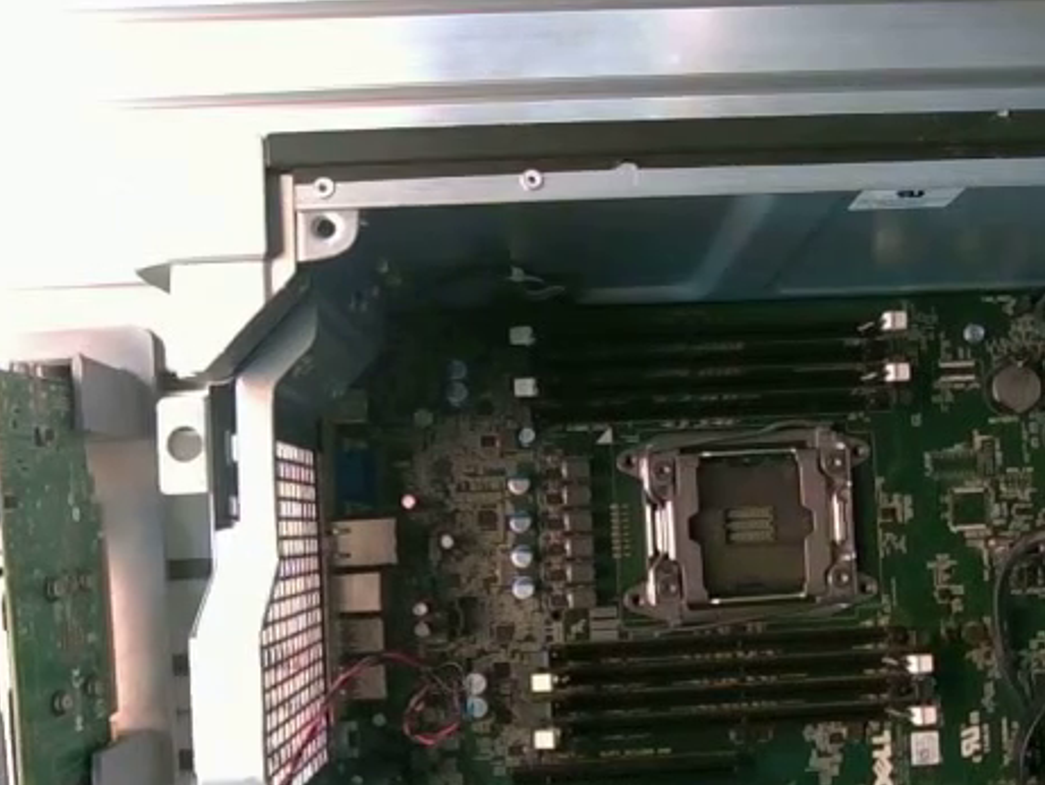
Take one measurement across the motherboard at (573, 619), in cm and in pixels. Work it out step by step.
True size ≈ 26.1 cm
Edge pixels: (337, 612), (990, 634)
Size in the image = sqrt((990 - 337)^2 + (634 - 612)^2) = 653 px
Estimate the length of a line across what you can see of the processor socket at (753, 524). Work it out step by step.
True size ≈ 8.2 cm
Edge pixels: (646, 532), (850, 518)
Size in the image = sqrt((850 - 646)^2 + (532 - 518)^2) = 204 px
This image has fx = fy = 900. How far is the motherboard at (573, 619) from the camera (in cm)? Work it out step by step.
Depth = focal length * true size / size in the image = 900 * 26.1 / 653 = 36.0 cm
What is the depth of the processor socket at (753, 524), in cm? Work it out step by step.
Depth = focal length * true size / size in the image = 900 * 8.2 / 204 = 36.2 cm
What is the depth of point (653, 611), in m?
0.36
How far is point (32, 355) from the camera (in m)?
0.37
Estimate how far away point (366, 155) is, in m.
0.21
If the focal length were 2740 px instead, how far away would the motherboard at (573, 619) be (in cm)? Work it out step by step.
Depth = focal length * true size / size in the image = 2740 * 26.1 / 653 = 109.5 cm
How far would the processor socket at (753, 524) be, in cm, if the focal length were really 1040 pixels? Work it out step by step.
Depth = focal length * true size / size in the image = 1040 * 8.2 / 204 = 41.8 cm
